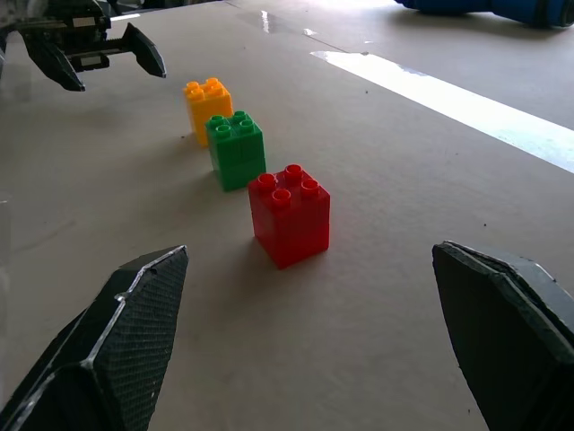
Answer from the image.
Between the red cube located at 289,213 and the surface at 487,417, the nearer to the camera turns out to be the surface at 487,417.
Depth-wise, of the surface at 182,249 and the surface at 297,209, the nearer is the surface at 182,249.
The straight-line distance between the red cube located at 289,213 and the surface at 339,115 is 17.7 centimetres.
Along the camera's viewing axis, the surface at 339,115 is 31.2 centimetres out.
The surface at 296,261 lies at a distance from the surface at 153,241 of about 8.2 centimetres.
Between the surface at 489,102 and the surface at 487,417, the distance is 31.9 centimetres.
